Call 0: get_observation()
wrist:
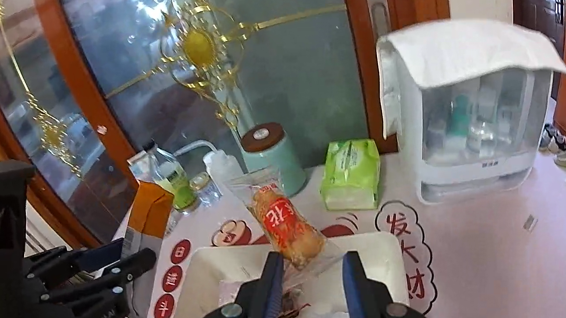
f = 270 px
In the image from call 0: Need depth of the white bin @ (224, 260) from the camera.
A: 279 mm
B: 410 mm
B: 410 mm

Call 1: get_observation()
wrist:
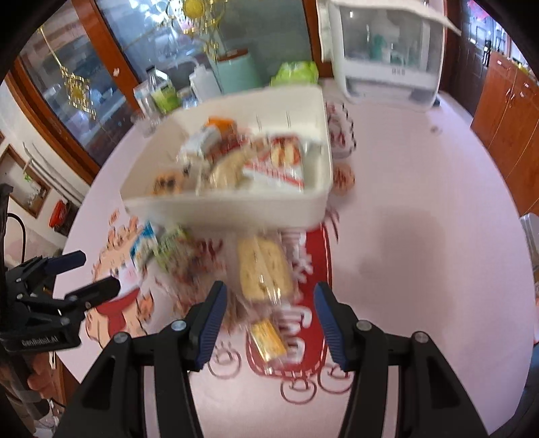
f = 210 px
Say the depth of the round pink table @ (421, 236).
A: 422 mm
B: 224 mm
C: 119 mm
B: 224 mm

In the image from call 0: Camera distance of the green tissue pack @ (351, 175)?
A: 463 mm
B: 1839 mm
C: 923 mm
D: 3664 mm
A: 463 mm

